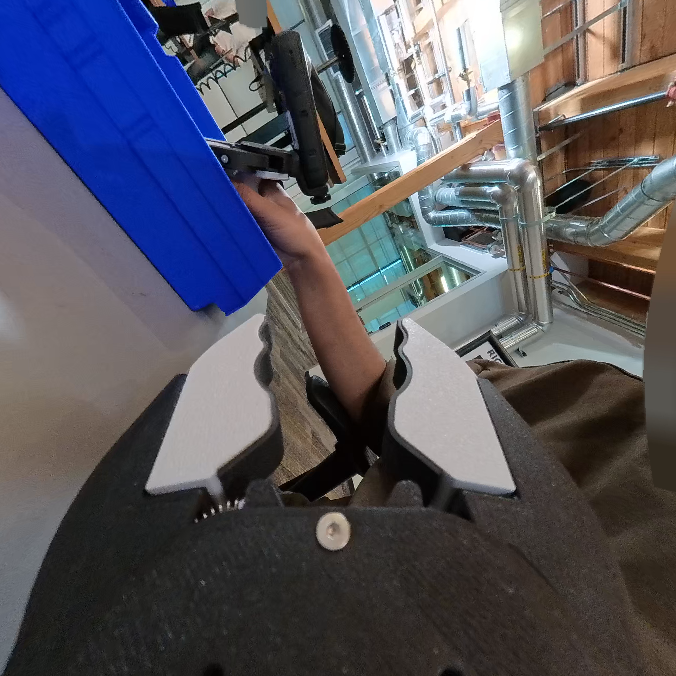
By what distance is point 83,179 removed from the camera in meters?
0.222

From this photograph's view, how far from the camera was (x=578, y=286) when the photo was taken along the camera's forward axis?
10.168 feet

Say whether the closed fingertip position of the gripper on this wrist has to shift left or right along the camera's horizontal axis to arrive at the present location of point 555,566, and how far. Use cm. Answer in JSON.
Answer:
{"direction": "right", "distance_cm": 3.9}

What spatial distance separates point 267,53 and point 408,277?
10.330 ft

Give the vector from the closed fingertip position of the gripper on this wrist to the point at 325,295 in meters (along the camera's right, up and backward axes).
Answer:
(-0.013, 0.042, -0.193)

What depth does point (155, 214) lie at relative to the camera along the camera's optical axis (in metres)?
0.236

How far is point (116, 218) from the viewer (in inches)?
9.31

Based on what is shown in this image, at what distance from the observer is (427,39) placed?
11.758 ft

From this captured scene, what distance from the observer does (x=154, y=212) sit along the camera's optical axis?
0.235m

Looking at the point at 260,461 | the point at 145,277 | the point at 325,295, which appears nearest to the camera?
the point at 260,461

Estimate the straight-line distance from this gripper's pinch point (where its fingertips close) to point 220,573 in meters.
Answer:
0.111

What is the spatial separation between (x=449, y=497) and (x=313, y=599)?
3.6 cm

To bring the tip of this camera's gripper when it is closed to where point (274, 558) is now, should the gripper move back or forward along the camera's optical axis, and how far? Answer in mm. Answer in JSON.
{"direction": "back", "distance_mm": 98}

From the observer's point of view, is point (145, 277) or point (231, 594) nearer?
point (231, 594)

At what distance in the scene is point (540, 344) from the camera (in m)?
2.959

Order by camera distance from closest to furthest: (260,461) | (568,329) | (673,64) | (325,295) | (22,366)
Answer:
(260,461), (22,366), (325,295), (673,64), (568,329)

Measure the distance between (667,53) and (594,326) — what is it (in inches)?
79.82

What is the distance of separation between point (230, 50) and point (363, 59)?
2.883 m

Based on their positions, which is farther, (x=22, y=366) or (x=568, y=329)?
(x=568, y=329)

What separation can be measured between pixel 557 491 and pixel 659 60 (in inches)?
129.65

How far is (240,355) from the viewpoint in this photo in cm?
9.9

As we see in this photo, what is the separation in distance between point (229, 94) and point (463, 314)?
4997 mm

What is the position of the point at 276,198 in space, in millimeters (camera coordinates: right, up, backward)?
(-64, 144, -293)

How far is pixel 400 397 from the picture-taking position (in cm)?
8.3

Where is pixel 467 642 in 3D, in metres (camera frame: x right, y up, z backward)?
(0.018, -0.042, -0.039)

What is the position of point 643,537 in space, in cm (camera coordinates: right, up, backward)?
(20.4, -13.3, -18.9)

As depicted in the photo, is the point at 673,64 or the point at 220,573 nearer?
the point at 220,573
